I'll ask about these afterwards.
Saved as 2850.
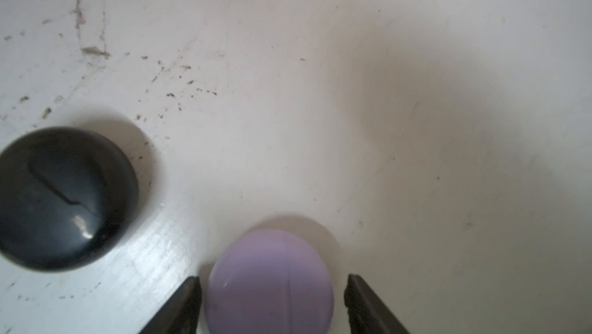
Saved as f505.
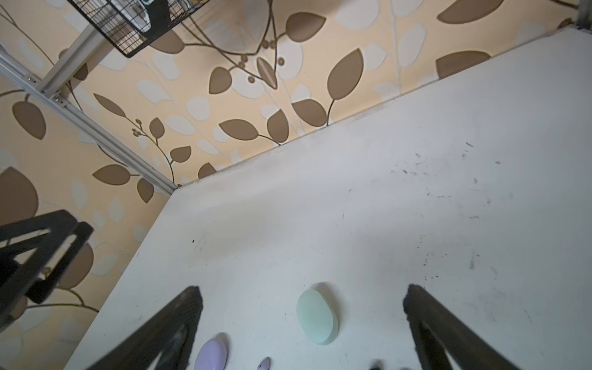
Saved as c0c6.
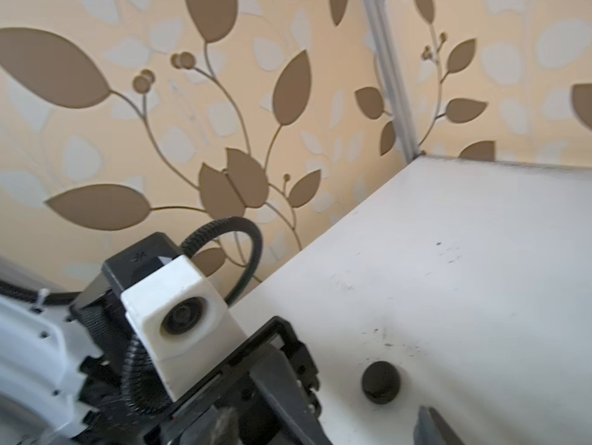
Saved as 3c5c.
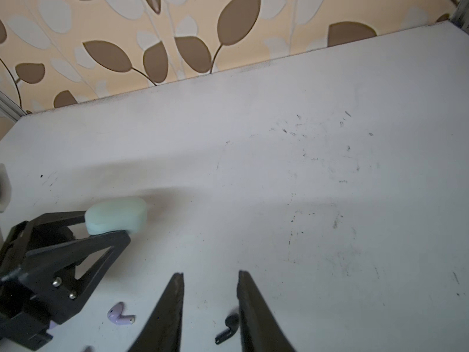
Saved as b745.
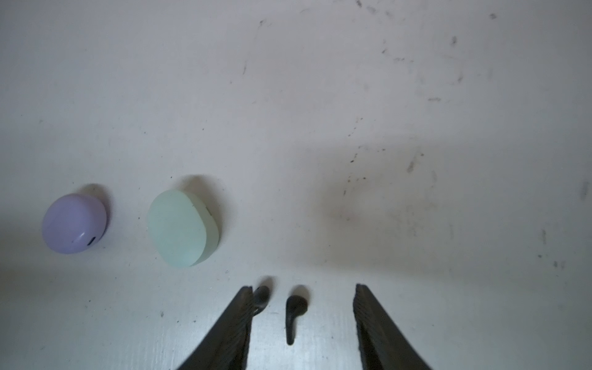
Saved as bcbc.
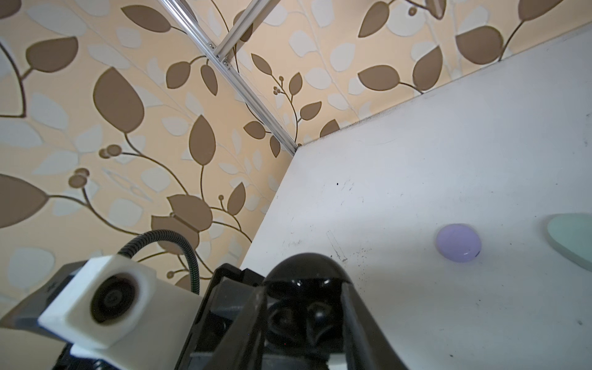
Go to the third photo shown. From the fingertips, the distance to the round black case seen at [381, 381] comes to 297 millimetres.
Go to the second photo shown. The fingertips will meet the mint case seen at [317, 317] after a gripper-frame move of 18 millimetres right, 167 millimetres down and 94 millimetres forward.
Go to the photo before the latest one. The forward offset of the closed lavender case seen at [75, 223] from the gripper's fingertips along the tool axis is 82 millimetres.
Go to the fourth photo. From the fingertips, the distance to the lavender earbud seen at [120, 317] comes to 206 millimetres.
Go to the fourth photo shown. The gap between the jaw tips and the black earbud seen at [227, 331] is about 146 millimetres.
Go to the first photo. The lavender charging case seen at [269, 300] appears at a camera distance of 82 millimetres.
